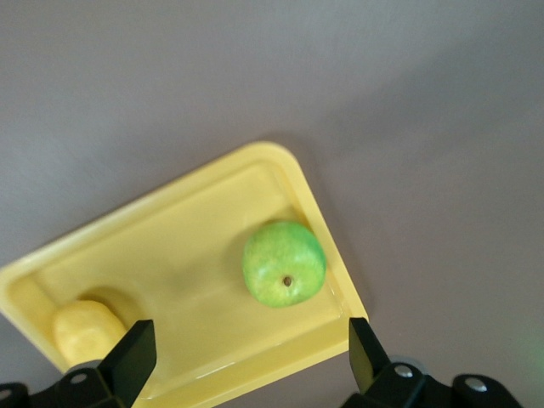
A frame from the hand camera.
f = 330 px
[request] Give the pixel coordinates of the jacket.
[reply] not found
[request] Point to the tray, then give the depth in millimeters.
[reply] (170, 246), 349 mm
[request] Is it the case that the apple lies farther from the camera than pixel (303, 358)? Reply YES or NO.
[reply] NO
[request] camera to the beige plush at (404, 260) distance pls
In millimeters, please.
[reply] not found
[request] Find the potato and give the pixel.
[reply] (85, 331)
